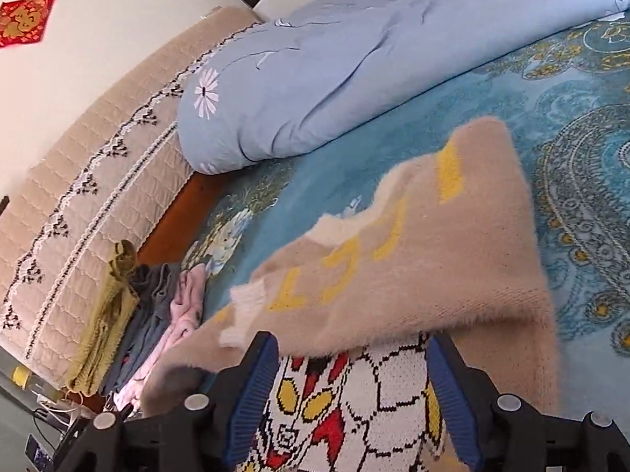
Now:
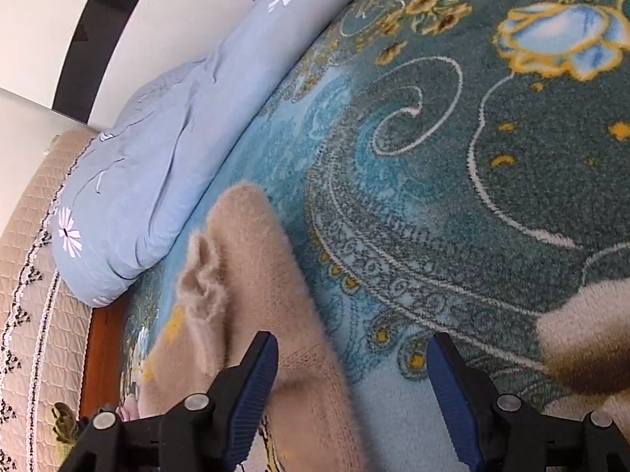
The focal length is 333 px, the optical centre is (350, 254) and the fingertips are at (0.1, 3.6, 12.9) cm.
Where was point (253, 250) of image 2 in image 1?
[499, 182]
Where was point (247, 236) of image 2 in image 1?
[495, 167]
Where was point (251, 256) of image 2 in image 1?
[495, 186]
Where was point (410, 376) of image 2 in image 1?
[621, 351]
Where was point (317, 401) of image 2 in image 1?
[529, 343]
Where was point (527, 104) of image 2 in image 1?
out of view
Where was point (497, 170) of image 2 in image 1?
out of view
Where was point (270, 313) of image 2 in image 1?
[505, 244]
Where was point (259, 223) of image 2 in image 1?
[510, 162]
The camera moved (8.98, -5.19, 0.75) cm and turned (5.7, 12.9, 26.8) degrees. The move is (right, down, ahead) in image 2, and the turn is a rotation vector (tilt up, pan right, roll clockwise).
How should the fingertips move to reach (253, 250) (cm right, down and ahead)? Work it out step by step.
Same point in image 1: (499, 182)
Lens distortion: too large to triangulate
Depth ≈ 19.9 cm
Right of the camera = (x - centre x) * depth / focal length = (253 - 350) * 19.9 / 333 = -5.8 cm
Down from the camera = (y - centre y) * depth / focal length = (250 - 254) * 19.9 / 333 = -0.2 cm
Offset = (right, down, depth) - fingertips = (-5.8, -0.2, 19.9) - (0.1, 3.6, 12.9) = (-5.9, -3.8, 7.0) cm
Between the fingers? no
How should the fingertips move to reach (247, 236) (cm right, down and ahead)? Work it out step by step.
Same point in image 1: (495, 167)
Lens distortion: too large to triangulate
Depth ≈ 20.6 cm
Right of the camera ≈ -6.6 cm
Down from the camera ≈ -1.2 cm
Offset = (right, down, depth) - fingertips = (-6.6, -1.2, 20.6) - (0.1, 3.6, 12.9) = (-6.7, -4.8, 7.7) cm
Between the fingers? no
